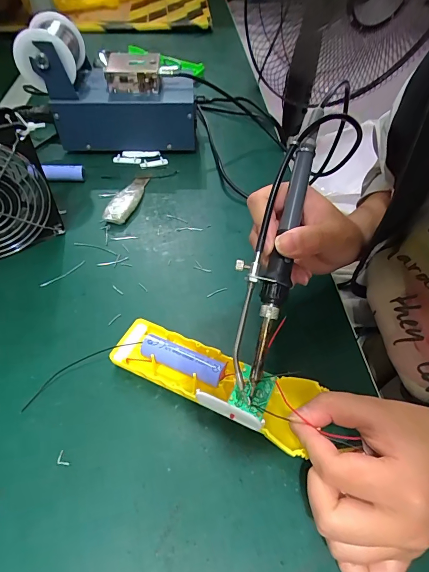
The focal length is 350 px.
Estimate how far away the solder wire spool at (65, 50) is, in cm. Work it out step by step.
Edge pixels: (46, 11), (46, 93)
Actual size across the line of sight ≈ 10.0 cm
Size in pixels = 93 - 11 = 82 px
Distance = focal length * actual size / size in pixels = 350 * 10.0 / 82 = 42.7 cm
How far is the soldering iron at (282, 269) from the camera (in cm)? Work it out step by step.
Edge pixels: (342, 113), (238, 391)
Actual size across the line of sight ≈ 20.9 cm
Size in pixels = sqrt((342 - 238)^2 + (391 - 113)^2) = 297 px
Distance = focal length * actual size / size in pixels = 350 * 20.9 / 297 = 24.6 cm
